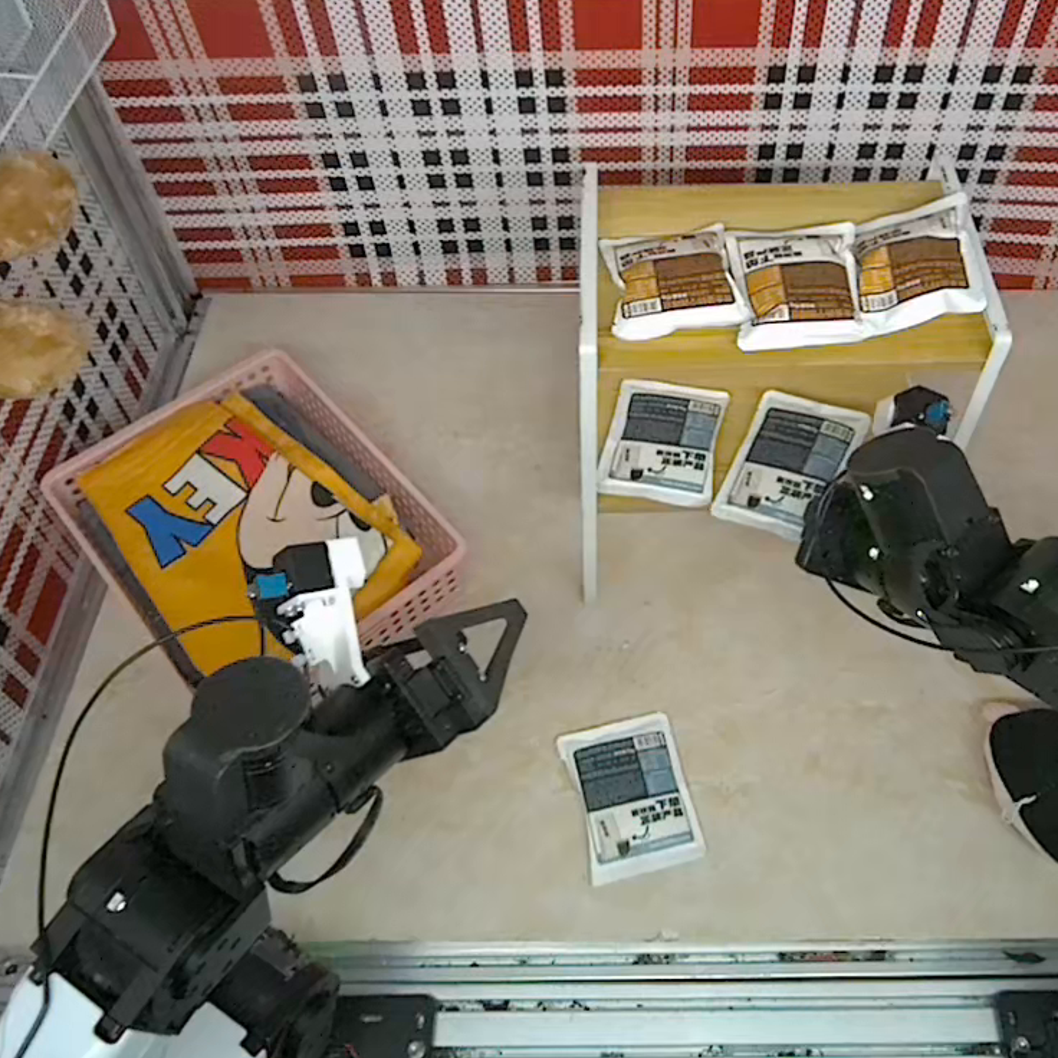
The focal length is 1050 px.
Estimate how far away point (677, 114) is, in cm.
111.7
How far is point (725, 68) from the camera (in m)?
1.066
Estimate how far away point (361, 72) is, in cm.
105.9
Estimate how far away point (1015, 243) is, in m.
1.247
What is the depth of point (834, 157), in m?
1.163
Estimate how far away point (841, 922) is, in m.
0.812
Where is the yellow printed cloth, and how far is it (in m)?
(189, 513), 0.953 m
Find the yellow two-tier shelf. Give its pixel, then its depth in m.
(741, 329), 0.730 m
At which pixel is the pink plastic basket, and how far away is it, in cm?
(273, 380), 108.9 cm
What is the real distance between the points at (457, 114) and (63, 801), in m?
0.731
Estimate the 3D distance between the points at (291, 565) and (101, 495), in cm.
44.8
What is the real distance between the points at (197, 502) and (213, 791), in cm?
51.5
